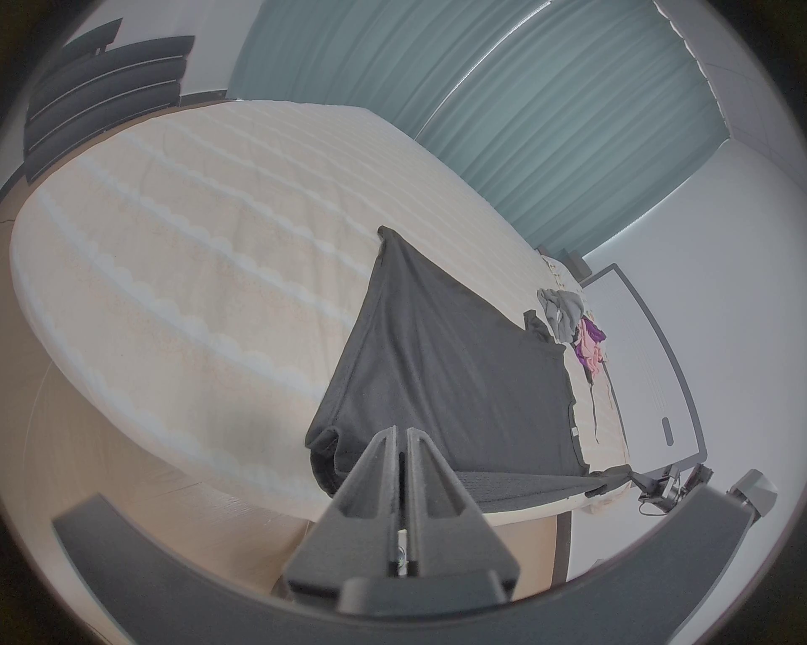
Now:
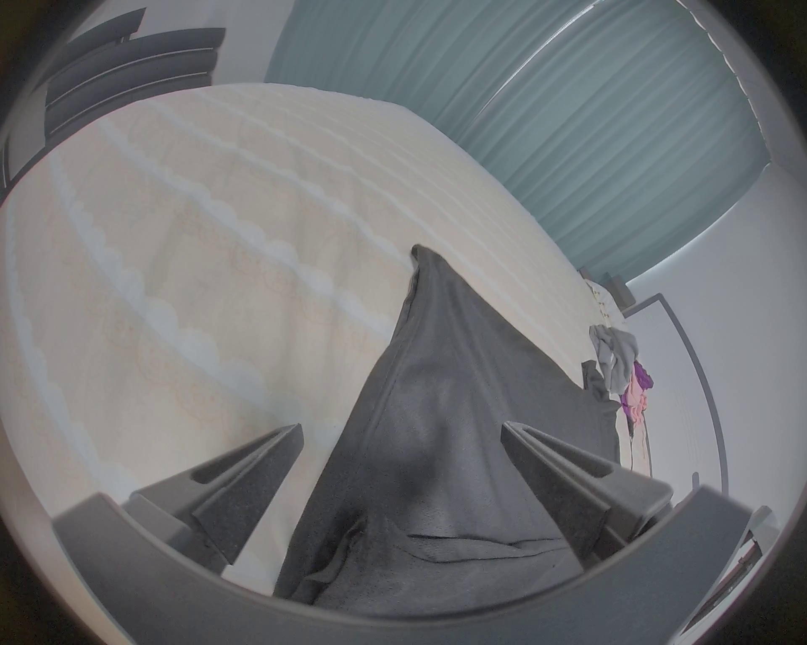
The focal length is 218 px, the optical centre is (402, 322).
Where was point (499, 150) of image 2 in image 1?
[455, 142]
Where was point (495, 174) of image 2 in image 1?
[453, 165]
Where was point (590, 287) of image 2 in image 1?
[546, 262]
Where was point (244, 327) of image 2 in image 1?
[293, 268]
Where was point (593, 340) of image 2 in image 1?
[540, 300]
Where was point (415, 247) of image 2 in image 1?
[380, 228]
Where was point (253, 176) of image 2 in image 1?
[274, 187]
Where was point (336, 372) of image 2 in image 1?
[342, 291]
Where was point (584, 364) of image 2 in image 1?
[525, 313]
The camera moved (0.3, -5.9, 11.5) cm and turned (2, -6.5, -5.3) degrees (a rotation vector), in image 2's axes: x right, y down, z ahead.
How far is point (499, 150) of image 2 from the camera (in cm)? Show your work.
In image 1: (455, 142)
Lens distortion: too large to triangulate
Depth by eye ≈ 109.1 cm
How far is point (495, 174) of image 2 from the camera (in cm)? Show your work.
In image 1: (453, 165)
Lens distortion: too large to triangulate
Depth by eye ≈ 121.3 cm
